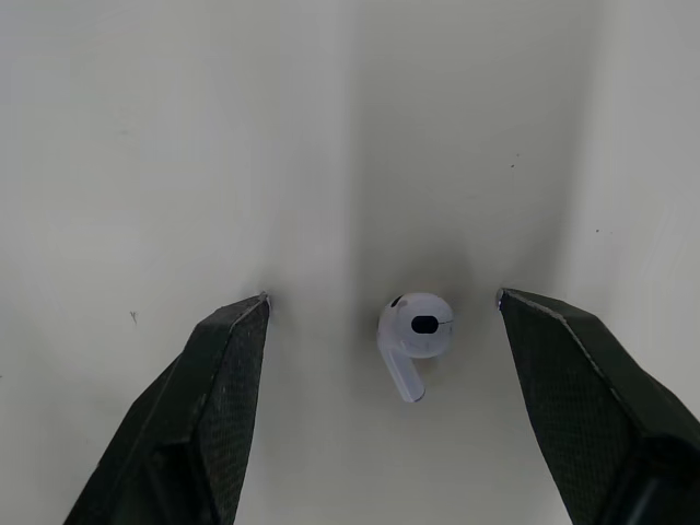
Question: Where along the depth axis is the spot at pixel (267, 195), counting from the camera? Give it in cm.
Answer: Its depth is about 9.5 centimeters.

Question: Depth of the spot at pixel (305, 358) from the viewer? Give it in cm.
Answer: 10.7 centimeters.

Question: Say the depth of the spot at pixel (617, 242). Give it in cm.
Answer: Maybe 10.1 centimeters.

